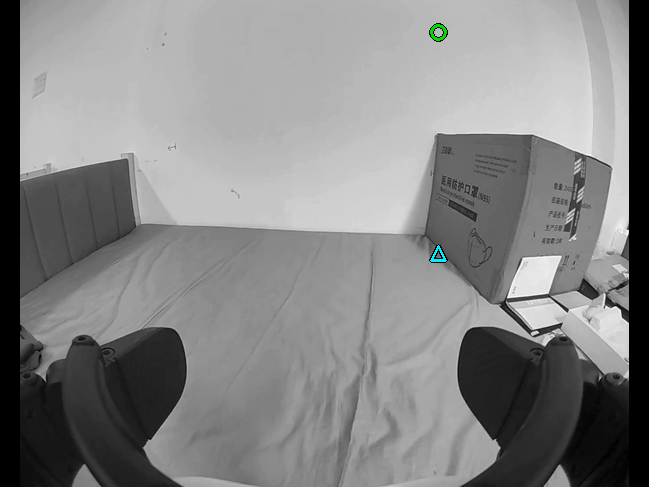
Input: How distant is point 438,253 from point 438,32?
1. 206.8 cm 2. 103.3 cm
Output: 2
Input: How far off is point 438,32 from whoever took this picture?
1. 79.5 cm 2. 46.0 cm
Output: 1
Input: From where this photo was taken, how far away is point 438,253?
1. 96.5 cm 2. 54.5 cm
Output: 1
